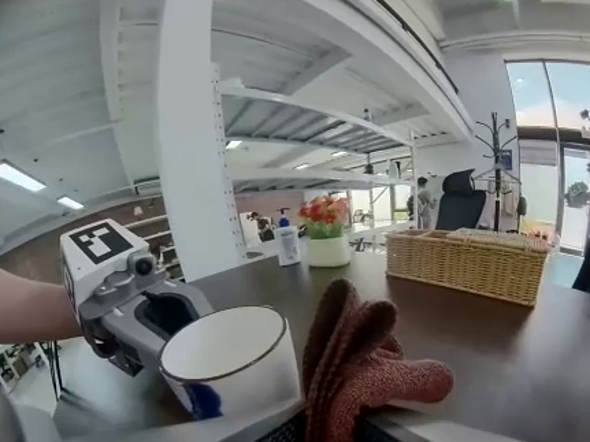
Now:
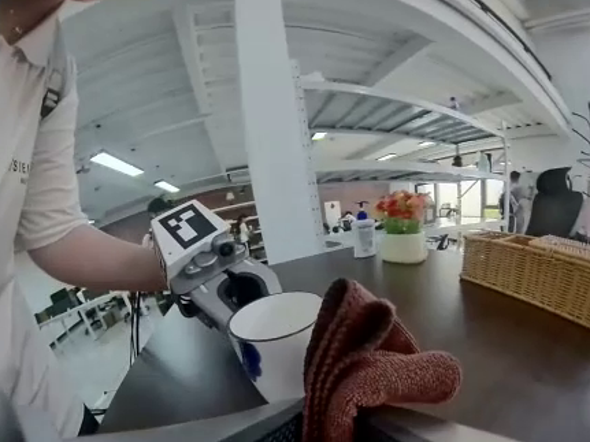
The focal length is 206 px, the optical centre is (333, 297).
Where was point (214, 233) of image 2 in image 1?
[129, 250]
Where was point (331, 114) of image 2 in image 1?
[248, 122]
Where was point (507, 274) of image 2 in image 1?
[429, 266]
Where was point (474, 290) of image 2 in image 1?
[400, 284]
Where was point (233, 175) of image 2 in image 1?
[141, 188]
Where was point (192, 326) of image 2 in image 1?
[108, 366]
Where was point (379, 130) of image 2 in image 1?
[294, 140]
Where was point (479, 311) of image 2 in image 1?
[409, 301]
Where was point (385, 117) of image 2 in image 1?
[301, 126]
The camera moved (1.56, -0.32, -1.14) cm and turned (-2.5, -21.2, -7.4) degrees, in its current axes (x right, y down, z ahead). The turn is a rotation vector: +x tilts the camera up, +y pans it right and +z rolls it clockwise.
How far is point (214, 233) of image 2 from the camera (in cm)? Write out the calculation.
Same point in image 1: (129, 250)
Lens distortion: too large to triangulate
Depth by eye ≈ 22.3 cm
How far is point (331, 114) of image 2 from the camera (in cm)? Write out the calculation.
Same point in image 1: (248, 122)
Lens distortion: too large to triangulate
Depth by eye ≈ 111.6 cm
